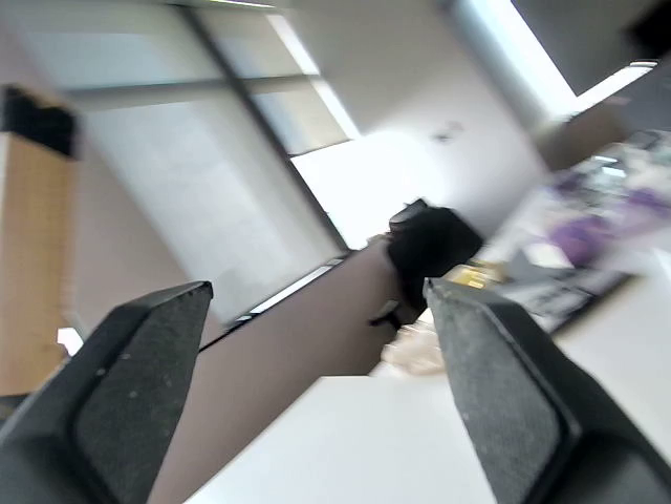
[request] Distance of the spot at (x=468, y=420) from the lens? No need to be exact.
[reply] 0.08 metres.
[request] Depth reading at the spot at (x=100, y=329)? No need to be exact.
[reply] 0.07 metres.
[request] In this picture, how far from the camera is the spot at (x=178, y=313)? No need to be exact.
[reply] 0.08 metres.
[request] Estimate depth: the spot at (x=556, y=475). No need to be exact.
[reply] 0.05 metres.
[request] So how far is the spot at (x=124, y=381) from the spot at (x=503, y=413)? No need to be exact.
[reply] 0.08 metres.
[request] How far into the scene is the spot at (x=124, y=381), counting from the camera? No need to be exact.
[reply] 0.06 metres.
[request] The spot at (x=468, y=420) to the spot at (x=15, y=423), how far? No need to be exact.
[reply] 0.09 metres.
